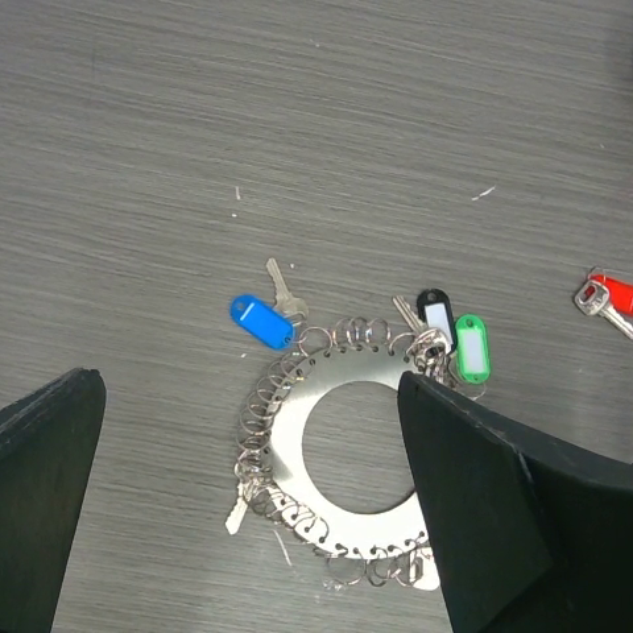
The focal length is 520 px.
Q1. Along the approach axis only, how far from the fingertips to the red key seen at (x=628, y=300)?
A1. Measured along the approach axis, the fingertips are short of the red key seen at (x=628, y=300) by 16.7 cm.

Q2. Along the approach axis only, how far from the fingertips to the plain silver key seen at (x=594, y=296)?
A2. Measured along the approach axis, the fingertips are short of the plain silver key seen at (x=594, y=296) by 16.9 cm.

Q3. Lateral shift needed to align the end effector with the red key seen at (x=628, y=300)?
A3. To be in line with the red key seen at (x=628, y=300), the fingertips should slide 27.3 cm to the right.

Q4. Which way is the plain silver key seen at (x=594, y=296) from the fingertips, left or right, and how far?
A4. Measured left/right from the fingertips, the plain silver key seen at (x=594, y=296) sits 24.7 cm to the right.

